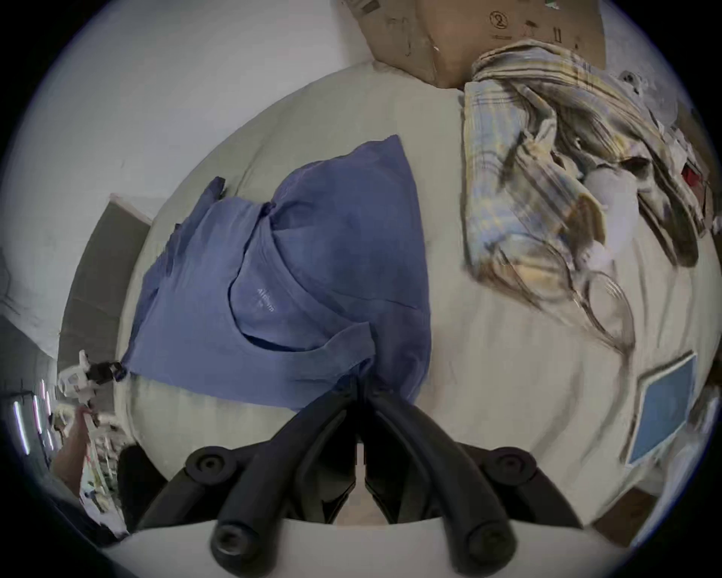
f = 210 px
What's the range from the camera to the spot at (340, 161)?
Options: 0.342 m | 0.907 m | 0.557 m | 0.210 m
0.210 m
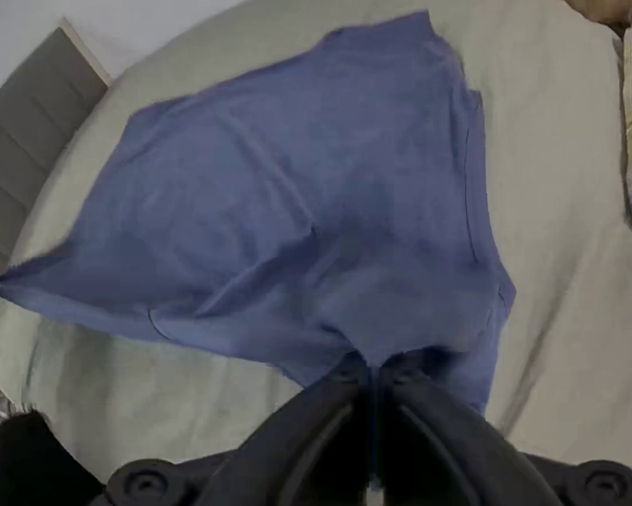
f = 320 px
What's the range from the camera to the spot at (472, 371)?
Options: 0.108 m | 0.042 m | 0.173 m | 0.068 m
0.173 m
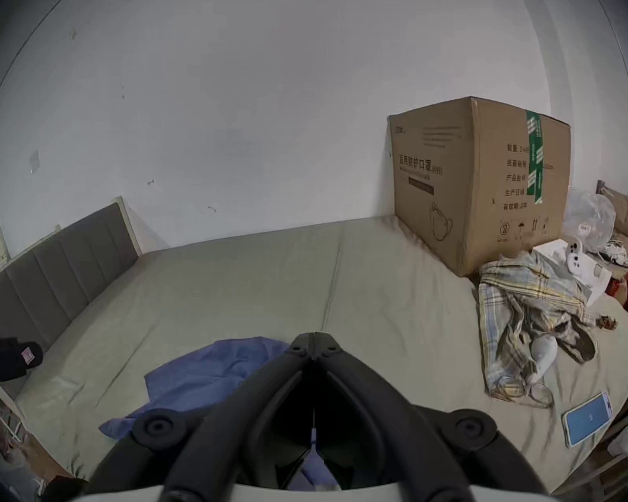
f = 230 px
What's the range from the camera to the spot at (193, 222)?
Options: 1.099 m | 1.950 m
1.099 m
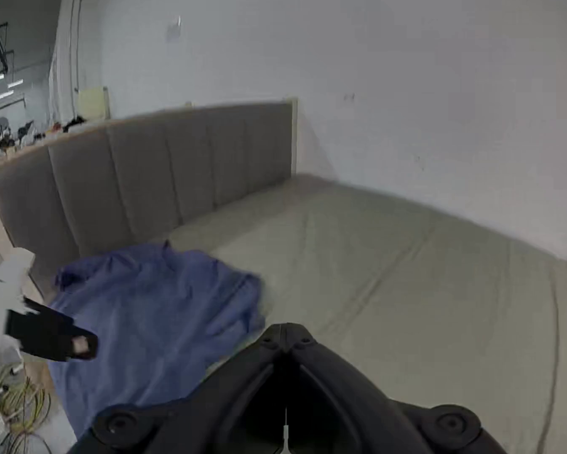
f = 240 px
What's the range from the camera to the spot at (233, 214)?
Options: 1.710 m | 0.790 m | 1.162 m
0.790 m
